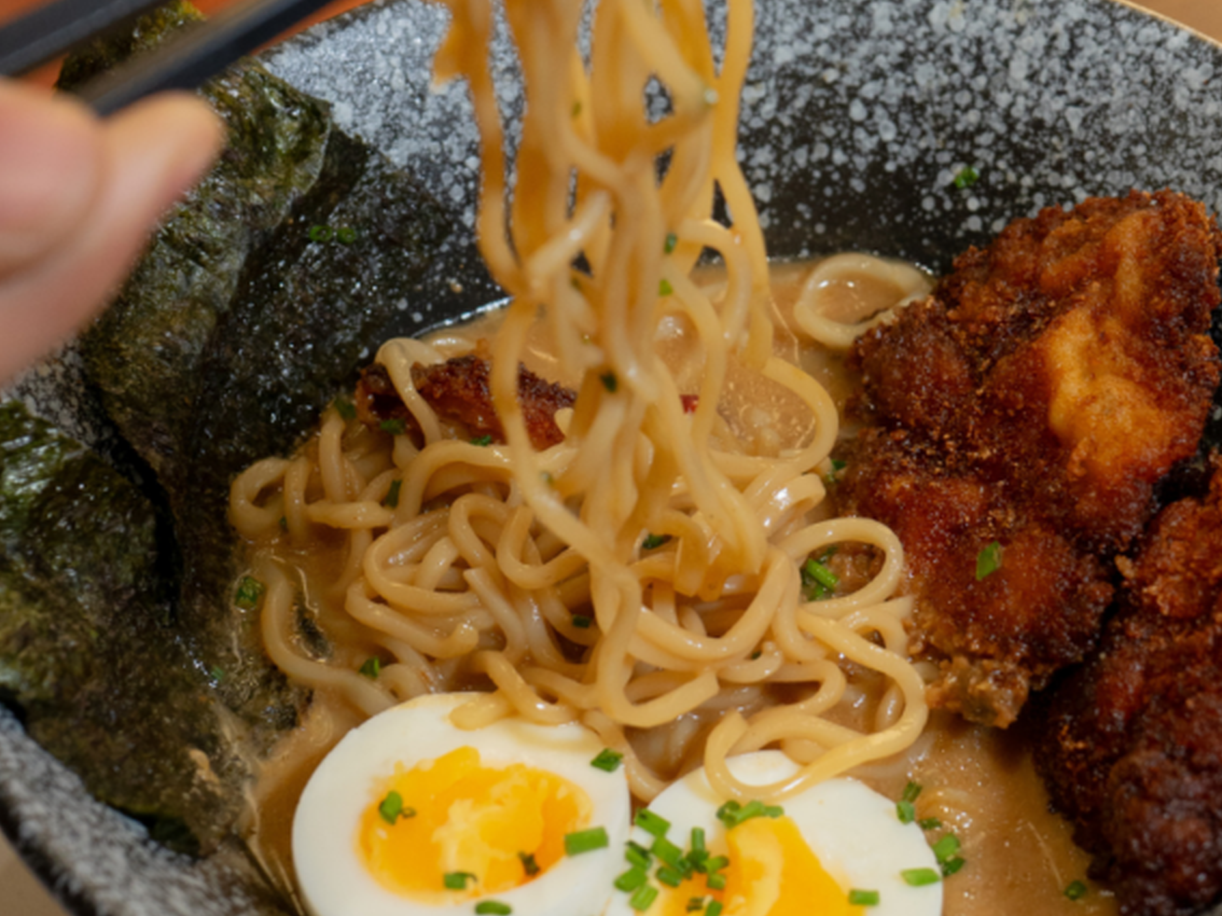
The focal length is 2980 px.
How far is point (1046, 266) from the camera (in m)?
0.50
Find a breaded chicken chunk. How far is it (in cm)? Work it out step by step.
Location: (1037, 429)
Opposite edges: (932, 699), (1126, 195)
Size in the image = √((1126 - 932)² + (699 - 195)²) = 540 px
Physical size ≈ 8.7 cm
Depth = focal length × physical size / size in the image = 2980 × 8.7 / 540 = 48.0 cm
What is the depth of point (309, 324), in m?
0.52
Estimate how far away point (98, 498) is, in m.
0.44
